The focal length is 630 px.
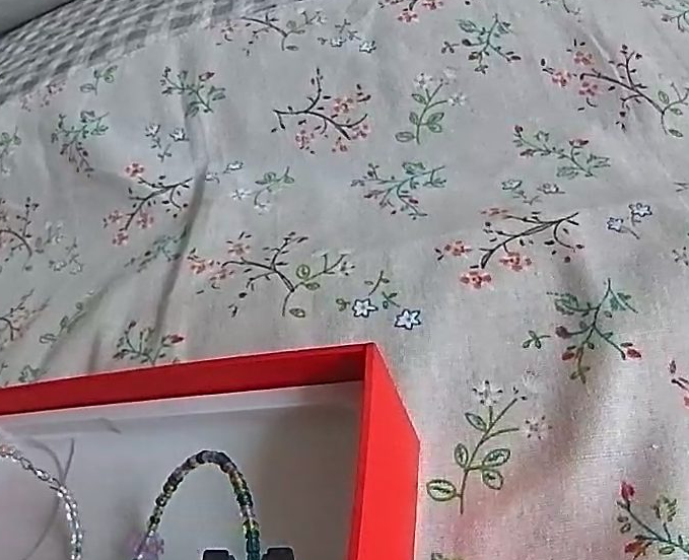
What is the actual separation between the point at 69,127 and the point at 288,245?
0.199 metres

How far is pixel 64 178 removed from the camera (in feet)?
1.225

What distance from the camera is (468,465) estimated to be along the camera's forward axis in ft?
0.619

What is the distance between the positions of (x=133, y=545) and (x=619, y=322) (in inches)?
6.76

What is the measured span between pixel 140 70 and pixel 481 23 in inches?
8.35

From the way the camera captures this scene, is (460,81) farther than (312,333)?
Yes

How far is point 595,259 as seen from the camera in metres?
0.223

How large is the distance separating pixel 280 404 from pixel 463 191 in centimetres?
15.9

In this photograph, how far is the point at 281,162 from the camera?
1.109 feet

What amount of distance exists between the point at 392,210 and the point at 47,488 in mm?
187

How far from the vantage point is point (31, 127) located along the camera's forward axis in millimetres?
391

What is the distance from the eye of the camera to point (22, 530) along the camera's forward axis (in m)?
0.176

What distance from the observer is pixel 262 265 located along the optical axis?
0.887 ft

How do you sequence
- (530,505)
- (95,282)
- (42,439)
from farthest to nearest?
(95,282)
(42,439)
(530,505)

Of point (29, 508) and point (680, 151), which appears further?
point (680, 151)

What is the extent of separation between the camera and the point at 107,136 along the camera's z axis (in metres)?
0.366

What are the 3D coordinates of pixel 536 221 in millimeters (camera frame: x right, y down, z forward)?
(77, -26, 245)

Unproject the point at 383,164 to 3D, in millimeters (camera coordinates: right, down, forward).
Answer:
(20, -59, 316)

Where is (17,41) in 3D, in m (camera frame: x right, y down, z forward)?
(-0.337, -0.279, 0.583)

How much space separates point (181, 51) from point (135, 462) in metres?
0.291

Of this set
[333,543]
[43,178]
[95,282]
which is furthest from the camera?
[43,178]

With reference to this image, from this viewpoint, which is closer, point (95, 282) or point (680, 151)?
point (680, 151)

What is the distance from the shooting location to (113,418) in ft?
0.597
